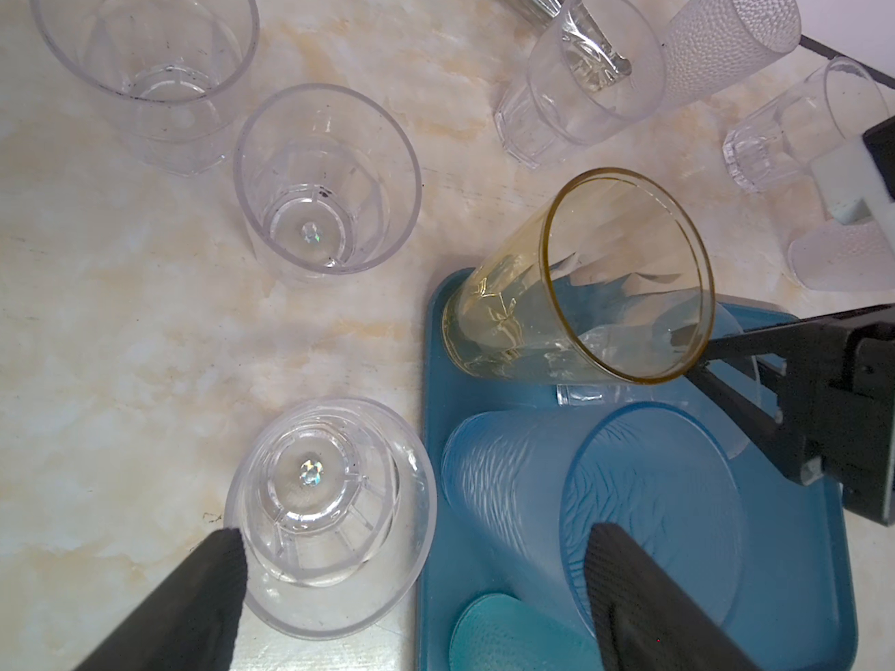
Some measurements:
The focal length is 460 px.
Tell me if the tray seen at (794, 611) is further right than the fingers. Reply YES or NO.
YES
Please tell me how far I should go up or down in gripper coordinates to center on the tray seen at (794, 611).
down: 27.9 cm
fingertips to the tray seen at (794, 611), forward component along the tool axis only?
15.3 cm
